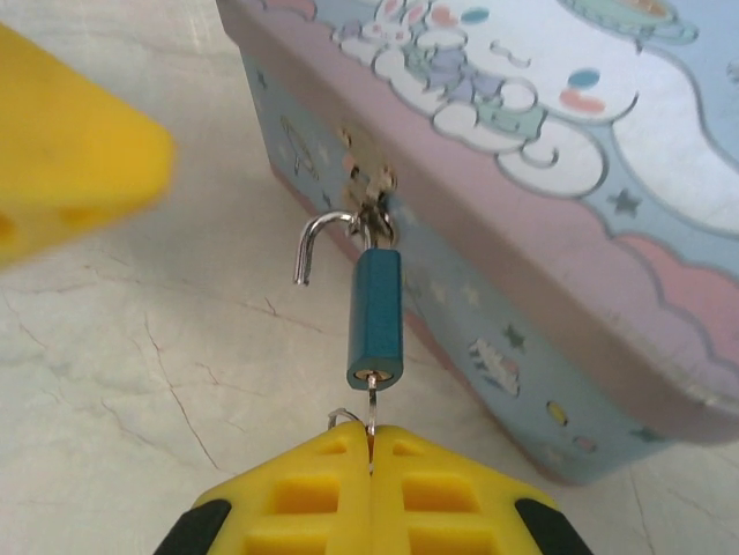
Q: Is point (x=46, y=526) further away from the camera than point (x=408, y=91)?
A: yes
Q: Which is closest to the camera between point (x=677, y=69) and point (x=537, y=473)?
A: Point (x=677, y=69) sits closer.
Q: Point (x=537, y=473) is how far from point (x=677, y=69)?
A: That's roughly 10.5 centimeters.
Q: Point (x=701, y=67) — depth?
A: That's 9.7 centimeters.
